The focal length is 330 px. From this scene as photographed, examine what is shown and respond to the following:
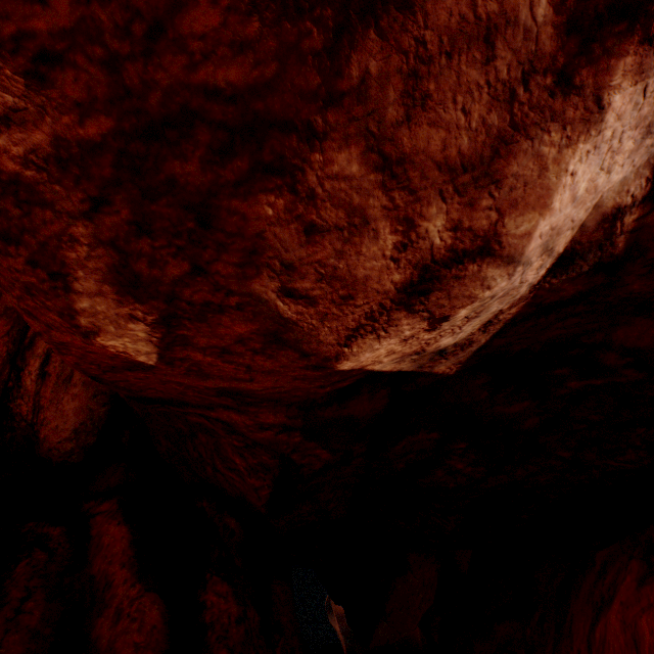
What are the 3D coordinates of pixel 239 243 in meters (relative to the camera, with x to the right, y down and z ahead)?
(-0.56, -0.54, 2.11)

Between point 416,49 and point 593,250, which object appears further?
point 593,250

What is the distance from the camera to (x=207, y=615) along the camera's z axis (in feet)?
14.3

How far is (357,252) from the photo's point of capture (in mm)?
2145

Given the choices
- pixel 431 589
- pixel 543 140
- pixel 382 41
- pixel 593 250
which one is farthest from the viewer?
pixel 431 589

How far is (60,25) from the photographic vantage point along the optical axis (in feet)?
5.11

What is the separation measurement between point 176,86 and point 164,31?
0.21 meters

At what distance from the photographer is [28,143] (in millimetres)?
1820

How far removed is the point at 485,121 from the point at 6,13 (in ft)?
7.84

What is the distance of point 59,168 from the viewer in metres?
1.90

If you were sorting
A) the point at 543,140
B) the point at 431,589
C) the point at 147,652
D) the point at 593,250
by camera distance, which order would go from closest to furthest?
the point at 543,140, the point at 593,250, the point at 147,652, the point at 431,589

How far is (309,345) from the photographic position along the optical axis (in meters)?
2.70

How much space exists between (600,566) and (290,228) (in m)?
5.60

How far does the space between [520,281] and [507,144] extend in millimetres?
1171

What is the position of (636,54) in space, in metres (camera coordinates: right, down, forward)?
(1.55, -1.37, 1.64)

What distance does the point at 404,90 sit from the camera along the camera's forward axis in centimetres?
163

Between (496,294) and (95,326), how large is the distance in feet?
10.5

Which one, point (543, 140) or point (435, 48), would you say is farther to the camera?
point (543, 140)

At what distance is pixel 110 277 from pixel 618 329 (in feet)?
16.1

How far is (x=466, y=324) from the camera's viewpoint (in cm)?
306

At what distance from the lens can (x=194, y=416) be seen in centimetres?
465

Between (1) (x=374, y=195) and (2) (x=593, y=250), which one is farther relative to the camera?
(2) (x=593, y=250)

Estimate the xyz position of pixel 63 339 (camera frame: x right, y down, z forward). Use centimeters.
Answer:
(-223, 11, 278)
